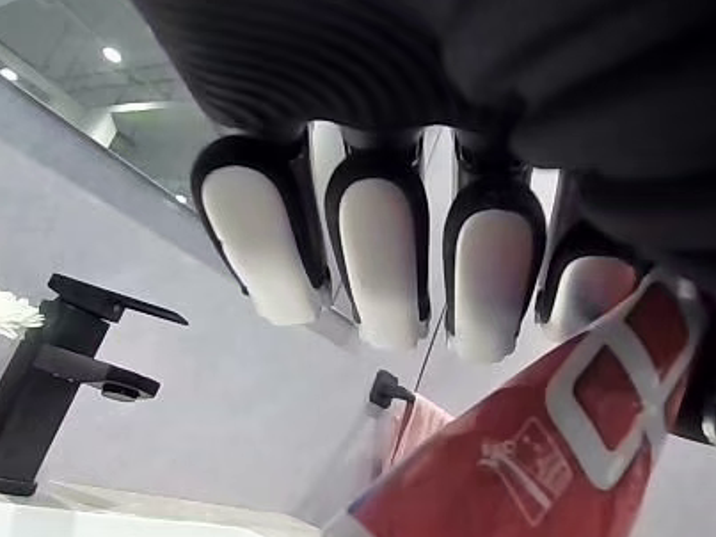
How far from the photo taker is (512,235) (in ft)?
0.296

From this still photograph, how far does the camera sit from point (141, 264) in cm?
56.7

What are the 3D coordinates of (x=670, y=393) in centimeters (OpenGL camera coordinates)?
(4.5, -1.8, -7.0)

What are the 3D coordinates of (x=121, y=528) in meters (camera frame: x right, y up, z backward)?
(-0.182, -0.203, -0.430)

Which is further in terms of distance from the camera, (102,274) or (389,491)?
(102,274)

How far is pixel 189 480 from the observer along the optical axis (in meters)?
0.602

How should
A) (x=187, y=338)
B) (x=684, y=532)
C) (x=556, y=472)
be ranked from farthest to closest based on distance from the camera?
(x=684, y=532), (x=187, y=338), (x=556, y=472)

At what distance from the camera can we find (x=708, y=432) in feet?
0.279

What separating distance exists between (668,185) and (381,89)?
4.0 centimetres

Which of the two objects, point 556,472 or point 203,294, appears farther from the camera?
point 203,294

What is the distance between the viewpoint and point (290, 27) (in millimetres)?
69

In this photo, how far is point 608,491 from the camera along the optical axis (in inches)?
2.46

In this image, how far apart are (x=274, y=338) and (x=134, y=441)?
202 mm

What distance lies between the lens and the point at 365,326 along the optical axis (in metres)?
0.117

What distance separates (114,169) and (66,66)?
87 mm

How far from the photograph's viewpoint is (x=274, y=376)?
0.701 metres

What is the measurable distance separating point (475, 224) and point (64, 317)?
1.431 feet

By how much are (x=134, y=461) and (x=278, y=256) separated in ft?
1.744

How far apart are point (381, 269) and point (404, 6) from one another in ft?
0.165

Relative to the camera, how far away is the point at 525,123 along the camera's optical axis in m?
0.064

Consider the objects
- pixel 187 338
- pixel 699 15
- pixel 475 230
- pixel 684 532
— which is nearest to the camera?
pixel 699 15

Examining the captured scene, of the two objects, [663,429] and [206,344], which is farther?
[206,344]

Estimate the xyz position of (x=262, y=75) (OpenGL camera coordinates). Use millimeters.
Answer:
(-12, 25, -78)
